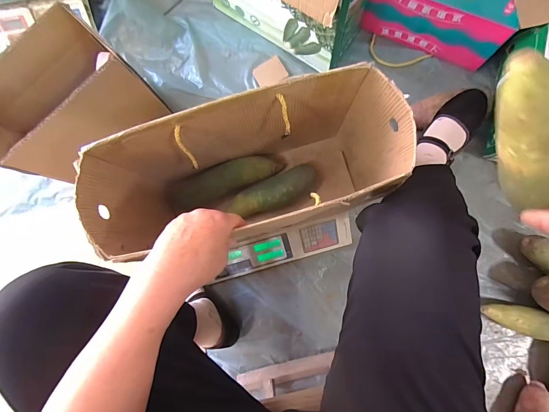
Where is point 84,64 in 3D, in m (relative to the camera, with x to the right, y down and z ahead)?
(-0.392, -0.291, 0.627)

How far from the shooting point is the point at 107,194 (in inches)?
15.62

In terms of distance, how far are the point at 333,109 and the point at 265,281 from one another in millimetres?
399

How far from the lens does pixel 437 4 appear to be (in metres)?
0.602

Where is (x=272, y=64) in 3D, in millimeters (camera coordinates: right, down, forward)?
(-5, -338, 726)

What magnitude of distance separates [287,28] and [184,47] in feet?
0.907

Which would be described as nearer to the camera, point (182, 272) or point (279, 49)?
point (182, 272)

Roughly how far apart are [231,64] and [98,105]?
13.89 inches

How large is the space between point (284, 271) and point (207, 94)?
1.519ft

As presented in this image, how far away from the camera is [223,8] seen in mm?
766

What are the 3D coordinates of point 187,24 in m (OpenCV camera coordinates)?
(-0.222, -0.463, 0.776)

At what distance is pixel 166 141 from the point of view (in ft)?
1.410

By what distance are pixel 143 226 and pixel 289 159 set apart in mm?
294

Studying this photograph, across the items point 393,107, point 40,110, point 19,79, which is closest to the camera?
point 393,107

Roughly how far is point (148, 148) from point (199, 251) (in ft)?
0.675

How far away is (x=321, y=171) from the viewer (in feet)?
1.946

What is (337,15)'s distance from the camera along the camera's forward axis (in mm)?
547

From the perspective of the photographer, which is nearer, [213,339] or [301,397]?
[301,397]

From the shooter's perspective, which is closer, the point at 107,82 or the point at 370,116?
the point at 370,116

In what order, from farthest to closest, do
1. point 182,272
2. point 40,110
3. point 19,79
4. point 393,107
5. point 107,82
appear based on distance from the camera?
1. point 40,110
2. point 19,79
3. point 107,82
4. point 393,107
5. point 182,272

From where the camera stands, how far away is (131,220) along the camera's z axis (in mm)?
445

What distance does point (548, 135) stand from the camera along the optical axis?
0.239 meters

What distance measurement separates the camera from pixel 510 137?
0.254 meters
